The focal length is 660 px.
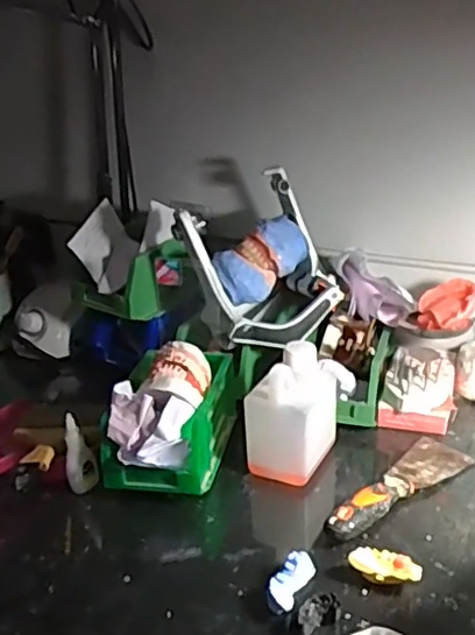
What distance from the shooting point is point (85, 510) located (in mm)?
664

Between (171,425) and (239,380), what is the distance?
6.21 inches

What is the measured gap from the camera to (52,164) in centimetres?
100.7

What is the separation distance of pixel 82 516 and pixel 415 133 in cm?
77.4

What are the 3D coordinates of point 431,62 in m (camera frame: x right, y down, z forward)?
(0.299, -0.384, 1.064)

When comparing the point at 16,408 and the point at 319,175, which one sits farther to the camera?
the point at 319,175

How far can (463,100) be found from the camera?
1056 millimetres

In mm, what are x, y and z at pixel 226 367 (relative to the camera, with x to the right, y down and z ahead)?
(-12, 57, 739)

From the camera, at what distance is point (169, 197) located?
98.9 centimetres

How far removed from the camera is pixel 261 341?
2.539 feet

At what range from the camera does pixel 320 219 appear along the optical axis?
1101 mm

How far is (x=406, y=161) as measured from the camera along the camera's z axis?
108.2 cm

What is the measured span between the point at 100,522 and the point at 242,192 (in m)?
0.461

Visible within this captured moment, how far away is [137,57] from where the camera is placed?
87.6cm

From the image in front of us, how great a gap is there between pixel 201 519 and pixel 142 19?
0.598 metres

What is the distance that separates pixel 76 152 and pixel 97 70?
158 millimetres

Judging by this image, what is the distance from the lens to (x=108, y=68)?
0.882 m

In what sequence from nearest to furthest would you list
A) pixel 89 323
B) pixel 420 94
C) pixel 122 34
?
pixel 122 34
pixel 89 323
pixel 420 94

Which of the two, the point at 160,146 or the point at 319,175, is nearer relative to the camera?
the point at 160,146

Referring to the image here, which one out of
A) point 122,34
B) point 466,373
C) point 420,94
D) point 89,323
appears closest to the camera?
point 466,373

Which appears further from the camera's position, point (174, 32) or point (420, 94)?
point (420, 94)

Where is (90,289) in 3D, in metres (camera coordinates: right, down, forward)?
(-0.181, -0.031, 0.857)

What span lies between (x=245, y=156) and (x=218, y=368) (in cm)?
40.4
